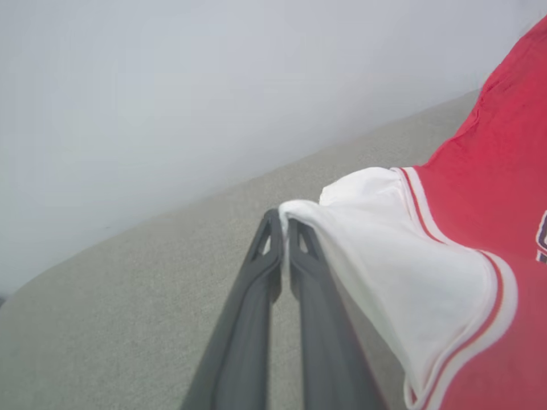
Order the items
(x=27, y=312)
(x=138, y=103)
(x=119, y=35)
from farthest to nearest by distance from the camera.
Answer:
1. (x=138, y=103)
2. (x=119, y=35)
3. (x=27, y=312)

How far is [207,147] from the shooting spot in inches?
22.56

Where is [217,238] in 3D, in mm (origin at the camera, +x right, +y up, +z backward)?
(-69, -43, -365)

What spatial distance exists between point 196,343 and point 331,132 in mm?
511

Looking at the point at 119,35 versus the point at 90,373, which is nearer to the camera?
the point at 90,373

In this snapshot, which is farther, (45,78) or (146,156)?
(146,156)

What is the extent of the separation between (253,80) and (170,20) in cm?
16.0

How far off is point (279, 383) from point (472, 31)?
31.22 inches

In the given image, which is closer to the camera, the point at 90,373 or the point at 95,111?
the point at 90,373

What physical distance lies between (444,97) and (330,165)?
467mm

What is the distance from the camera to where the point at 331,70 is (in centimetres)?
54.8

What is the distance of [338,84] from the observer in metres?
0.568

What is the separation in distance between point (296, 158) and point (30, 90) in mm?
477

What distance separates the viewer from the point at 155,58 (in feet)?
1.511

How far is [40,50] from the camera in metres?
0.417

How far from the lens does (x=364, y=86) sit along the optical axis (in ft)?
1.924

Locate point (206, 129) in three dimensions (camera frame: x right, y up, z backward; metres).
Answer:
(-0.128, 0.147, -0.550)

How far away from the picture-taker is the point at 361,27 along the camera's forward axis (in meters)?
0.515

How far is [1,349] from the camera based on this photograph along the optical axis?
0.338 m

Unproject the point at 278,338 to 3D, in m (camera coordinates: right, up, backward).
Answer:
(0.005, -0.115, -0.245)

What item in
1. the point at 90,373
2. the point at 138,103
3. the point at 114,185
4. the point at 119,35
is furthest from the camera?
the point at 114,185

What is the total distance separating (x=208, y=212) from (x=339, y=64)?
1.286 feet

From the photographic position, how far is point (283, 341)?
0.242 meters
